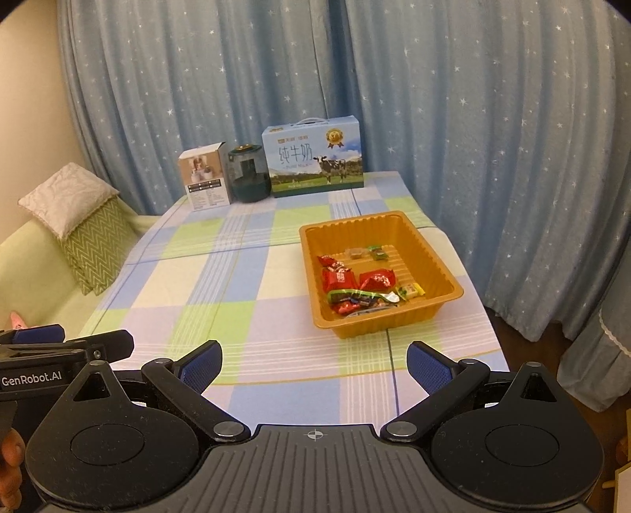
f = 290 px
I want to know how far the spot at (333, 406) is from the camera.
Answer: Estimated at 34.9 centimetres.
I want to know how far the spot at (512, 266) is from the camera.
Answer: Estimated at 110.7 centimetres.
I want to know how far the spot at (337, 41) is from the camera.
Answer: Estimated at 75.2 centimetres.
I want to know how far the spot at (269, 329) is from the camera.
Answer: Estimated at 46.8 centimetres.
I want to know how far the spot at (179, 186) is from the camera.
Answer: Estimated at 136.1 centimetres.
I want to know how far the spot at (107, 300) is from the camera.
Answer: Estimated at 58.1 centimetres.
